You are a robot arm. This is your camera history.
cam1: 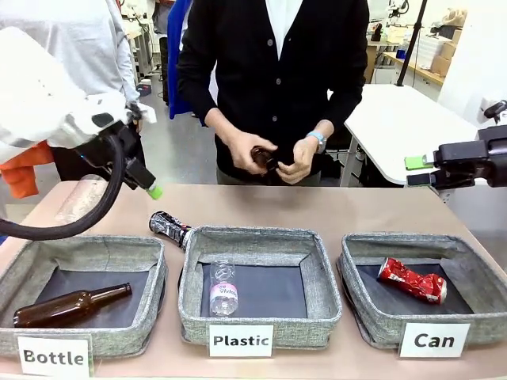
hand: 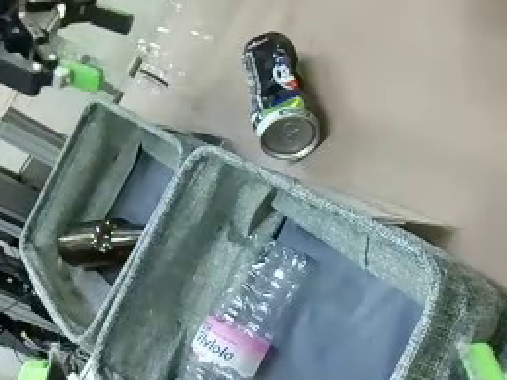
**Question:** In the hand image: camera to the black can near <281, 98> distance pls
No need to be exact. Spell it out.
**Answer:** Sixty-three centimetres

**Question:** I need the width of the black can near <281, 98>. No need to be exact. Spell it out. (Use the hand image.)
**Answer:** Five centimetres

